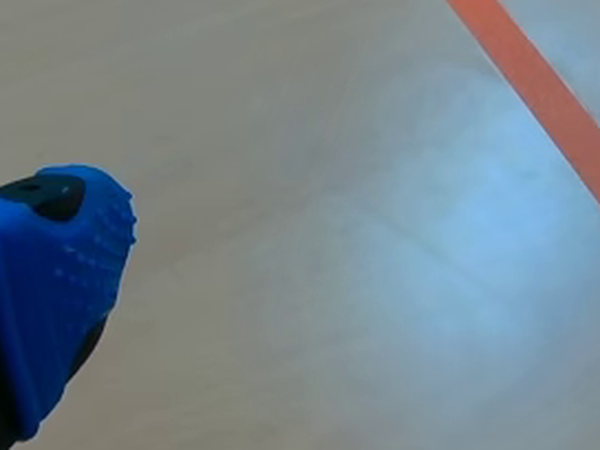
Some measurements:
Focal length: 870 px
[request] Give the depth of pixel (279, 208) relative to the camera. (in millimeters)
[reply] about 343 millimetres
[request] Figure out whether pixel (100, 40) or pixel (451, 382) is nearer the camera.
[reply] pixel (451, 382)
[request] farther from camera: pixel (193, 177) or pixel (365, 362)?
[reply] pixel (193, 177)
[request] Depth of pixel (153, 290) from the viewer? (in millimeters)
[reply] about 334 millimetres
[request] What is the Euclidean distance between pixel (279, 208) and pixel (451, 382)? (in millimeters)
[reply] about 96 millimetres
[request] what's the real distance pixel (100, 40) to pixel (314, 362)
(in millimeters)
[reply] about 186 millimetres
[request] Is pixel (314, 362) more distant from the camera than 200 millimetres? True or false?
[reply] true
